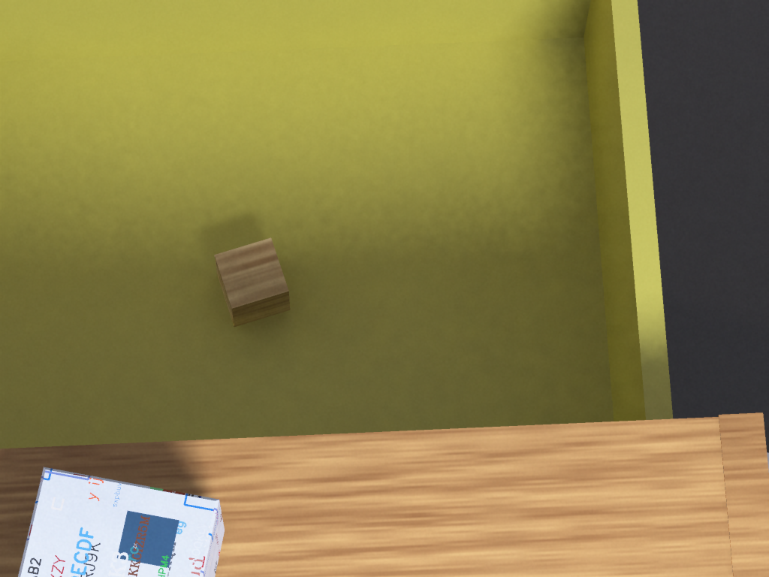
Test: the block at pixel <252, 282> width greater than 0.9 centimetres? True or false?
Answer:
True.
